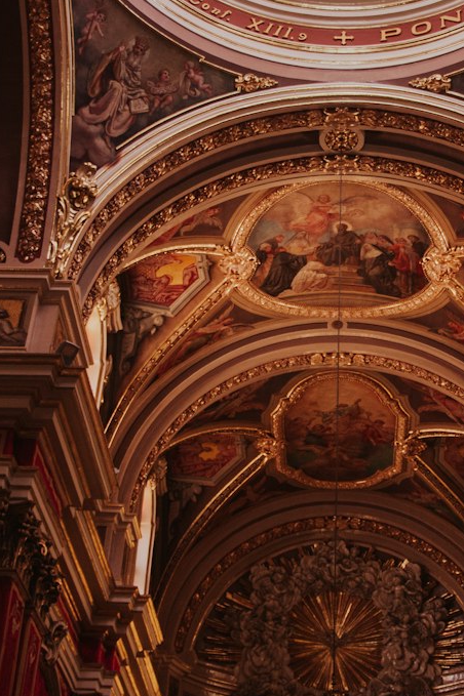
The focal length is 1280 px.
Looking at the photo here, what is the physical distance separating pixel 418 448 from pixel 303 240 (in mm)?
4708

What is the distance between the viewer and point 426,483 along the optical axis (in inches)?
807

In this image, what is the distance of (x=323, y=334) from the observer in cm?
1773

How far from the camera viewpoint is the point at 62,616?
13821mm

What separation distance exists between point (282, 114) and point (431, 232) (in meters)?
2.62

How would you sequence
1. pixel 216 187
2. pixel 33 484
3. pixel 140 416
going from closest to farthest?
pixel 33 484 → pixel 216 187 → pixel 140 416

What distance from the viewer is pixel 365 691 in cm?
2077

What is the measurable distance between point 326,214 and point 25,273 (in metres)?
4.68

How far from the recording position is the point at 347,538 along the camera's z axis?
2172 centimetres

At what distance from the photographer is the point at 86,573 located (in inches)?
570

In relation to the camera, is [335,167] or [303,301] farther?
[303,301]

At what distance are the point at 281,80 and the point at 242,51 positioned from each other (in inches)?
22.2

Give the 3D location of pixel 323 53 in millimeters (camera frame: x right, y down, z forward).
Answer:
(1058, -3408, 14655)

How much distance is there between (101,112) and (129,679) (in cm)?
741

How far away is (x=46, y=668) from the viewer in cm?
1350

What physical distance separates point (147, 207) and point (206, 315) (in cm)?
298

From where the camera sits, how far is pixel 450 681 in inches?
811

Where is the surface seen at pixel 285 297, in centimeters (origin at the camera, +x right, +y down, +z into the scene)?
(73, -68, 1722)

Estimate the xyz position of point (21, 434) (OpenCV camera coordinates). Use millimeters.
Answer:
(-1921, 784, 12000)

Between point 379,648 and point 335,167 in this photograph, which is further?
point 379,648

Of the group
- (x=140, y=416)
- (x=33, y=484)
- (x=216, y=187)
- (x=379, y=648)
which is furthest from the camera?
(x=379, y=648)

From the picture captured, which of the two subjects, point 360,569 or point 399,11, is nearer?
point 399,11

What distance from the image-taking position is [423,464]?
66.0ft
